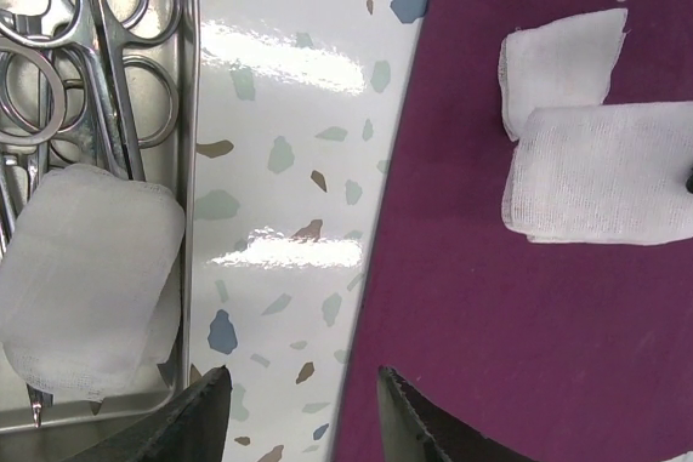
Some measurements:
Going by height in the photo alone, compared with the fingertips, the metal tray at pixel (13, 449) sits lower.
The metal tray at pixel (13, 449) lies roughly 4.7 in from the fingertips.
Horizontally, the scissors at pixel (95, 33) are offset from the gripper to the left.
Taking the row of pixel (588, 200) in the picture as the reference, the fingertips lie below it.
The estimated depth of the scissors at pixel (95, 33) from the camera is 5.3 in.
